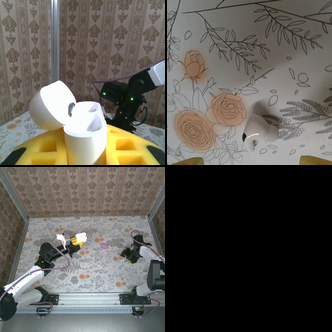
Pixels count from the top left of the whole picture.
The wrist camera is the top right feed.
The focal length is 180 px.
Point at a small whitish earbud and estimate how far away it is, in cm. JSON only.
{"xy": [257, 131], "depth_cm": 11.0}
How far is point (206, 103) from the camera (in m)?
0.133
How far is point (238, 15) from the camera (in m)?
0.103
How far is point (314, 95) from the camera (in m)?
0.106
